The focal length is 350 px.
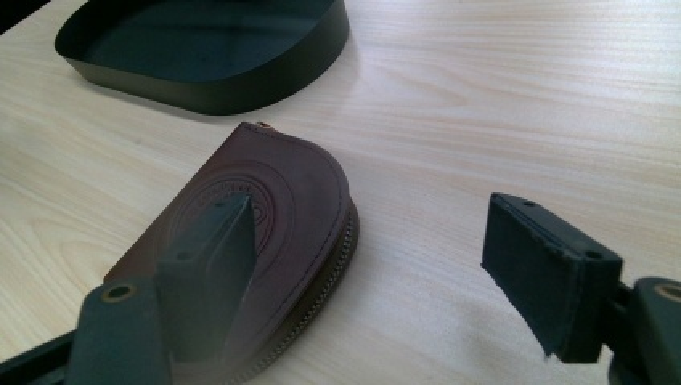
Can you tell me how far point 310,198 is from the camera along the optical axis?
0.470 feet

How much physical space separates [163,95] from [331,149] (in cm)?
14.4

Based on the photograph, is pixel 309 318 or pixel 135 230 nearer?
pixel 309 318

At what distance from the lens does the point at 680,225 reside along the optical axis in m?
0.136

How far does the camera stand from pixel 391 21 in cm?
25.8

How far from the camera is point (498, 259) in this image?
0.093 metres

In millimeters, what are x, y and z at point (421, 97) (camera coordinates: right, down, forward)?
(48, -57, 207)

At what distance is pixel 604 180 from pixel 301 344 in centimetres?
15.0

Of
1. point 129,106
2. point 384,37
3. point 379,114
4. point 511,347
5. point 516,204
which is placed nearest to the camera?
point 516,204

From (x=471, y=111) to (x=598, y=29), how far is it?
9.4 centimetres

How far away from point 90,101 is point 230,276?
30.4 centimetres

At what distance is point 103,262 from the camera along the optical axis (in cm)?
19.4

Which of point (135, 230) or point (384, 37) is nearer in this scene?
point (135, 230)

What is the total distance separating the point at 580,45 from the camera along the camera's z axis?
200 mm

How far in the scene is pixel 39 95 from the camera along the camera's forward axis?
1.073 feet

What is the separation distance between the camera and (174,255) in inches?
2.63

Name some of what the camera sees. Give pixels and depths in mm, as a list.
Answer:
- brown leather pouch (265, 199): 149 mm

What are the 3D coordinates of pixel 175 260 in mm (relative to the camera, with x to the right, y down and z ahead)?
(-31, 13, 65)
